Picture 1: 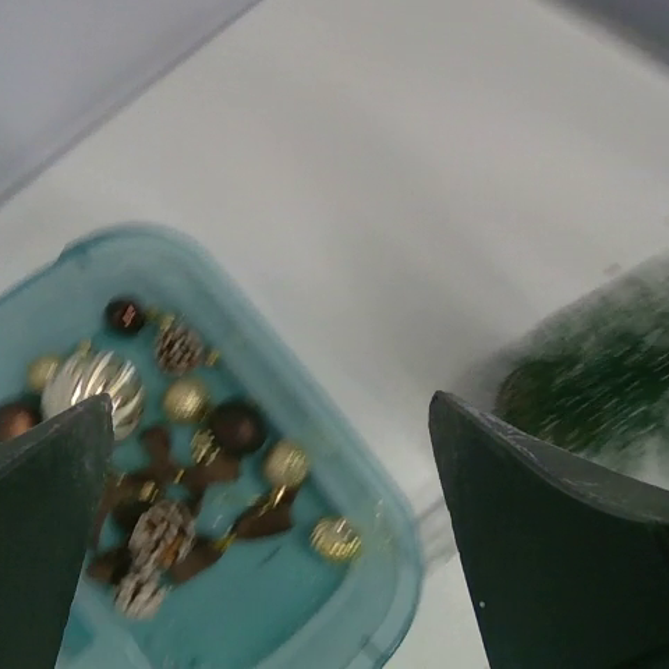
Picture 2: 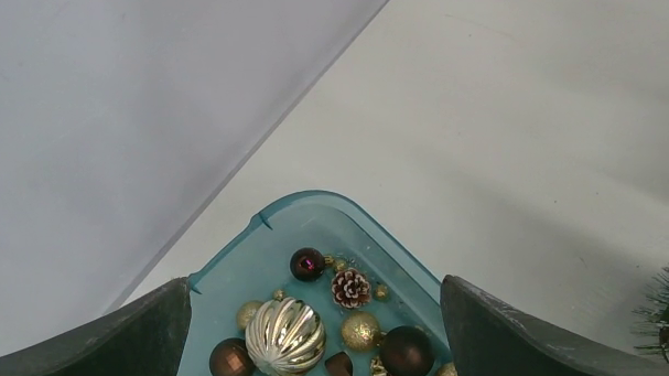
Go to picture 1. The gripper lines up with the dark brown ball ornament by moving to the left.
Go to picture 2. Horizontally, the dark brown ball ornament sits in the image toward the left.
